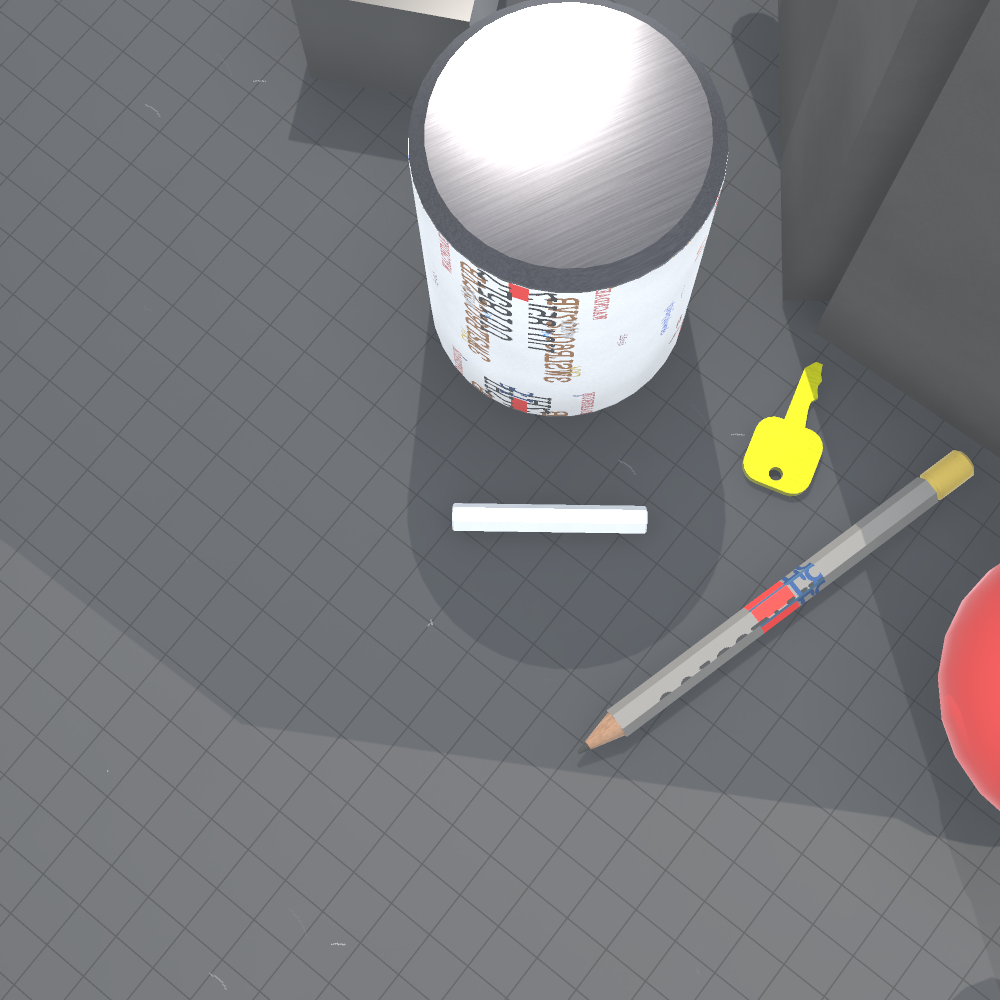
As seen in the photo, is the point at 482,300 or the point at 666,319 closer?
the point at 482,300

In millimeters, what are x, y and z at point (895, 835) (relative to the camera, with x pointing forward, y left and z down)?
(446, -107, 91)

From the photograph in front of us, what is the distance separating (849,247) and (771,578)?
9.4 centimetres

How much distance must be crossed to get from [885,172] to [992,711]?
0.132 m

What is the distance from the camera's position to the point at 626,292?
14.89 inches

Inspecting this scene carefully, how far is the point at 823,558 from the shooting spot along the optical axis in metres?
0.455

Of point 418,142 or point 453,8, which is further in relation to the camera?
point 453,8

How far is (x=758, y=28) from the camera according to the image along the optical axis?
1.645ft

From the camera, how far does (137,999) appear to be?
43.9 cm

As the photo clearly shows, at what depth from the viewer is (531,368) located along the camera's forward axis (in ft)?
1.406

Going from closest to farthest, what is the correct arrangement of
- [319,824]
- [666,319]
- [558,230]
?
1. [558,230]
2. [666,319]
3. [319,824]

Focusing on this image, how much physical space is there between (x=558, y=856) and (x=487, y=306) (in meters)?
0.153

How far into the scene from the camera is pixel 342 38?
471 mm

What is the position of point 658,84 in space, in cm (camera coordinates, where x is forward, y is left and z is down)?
(37.8, -3.6, -9.6)

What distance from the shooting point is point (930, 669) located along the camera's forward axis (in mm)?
456

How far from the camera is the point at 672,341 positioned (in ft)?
1.507

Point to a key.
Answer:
(787, 442)

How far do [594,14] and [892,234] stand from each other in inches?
3.52
